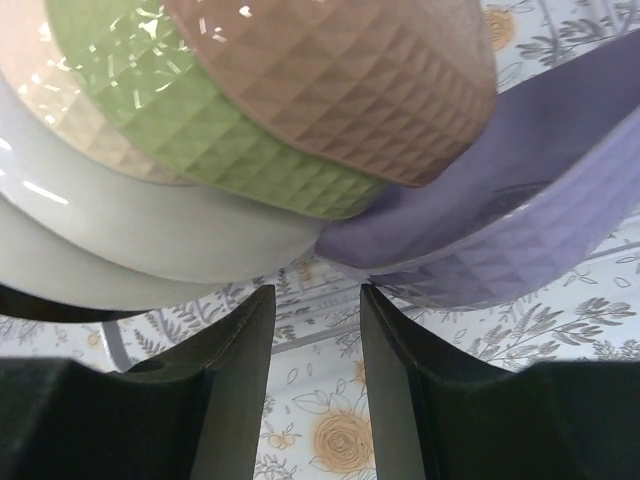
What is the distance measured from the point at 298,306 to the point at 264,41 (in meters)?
0.207

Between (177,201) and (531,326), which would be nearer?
(177,201)

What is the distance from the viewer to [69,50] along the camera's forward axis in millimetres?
95

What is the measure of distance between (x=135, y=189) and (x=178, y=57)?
0.056 meters

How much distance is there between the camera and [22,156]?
4.59 inches

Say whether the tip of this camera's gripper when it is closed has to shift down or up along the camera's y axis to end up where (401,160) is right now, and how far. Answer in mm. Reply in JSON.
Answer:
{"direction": "up", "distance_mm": 47}

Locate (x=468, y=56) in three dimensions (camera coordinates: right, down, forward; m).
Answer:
(0.046, -0.058, 0.120)

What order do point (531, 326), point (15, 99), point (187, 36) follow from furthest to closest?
point (531, 326) > point (15, 99) > point (187, 36)

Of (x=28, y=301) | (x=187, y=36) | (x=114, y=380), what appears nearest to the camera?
(x=114, y=380)

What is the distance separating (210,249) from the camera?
150 millimetres

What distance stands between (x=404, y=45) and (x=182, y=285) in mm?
119

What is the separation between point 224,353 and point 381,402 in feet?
0.141

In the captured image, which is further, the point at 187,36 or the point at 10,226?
the point at 10,226

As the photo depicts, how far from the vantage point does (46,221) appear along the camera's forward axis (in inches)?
4.89

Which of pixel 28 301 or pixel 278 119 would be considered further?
pixel 28 301

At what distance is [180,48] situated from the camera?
0.089 m

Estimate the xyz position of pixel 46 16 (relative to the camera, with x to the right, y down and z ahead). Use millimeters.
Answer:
(-72, -60, 102)

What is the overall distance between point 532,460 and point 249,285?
251 mm

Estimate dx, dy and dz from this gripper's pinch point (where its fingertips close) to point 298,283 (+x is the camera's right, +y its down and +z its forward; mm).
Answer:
(-14, 8, 124)

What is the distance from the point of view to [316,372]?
27.3 centimetres

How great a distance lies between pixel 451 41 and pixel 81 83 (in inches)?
3.92

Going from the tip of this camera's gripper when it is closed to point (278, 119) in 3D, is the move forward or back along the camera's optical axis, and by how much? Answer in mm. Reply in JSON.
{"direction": "back", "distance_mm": 51}

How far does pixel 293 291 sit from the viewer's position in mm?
274

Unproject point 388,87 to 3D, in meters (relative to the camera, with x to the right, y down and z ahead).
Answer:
(0.017, -0.040, 0.100)

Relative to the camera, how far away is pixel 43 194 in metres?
0.121

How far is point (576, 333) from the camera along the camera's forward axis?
0.809 feet

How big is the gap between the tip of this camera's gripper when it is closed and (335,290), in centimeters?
12.1
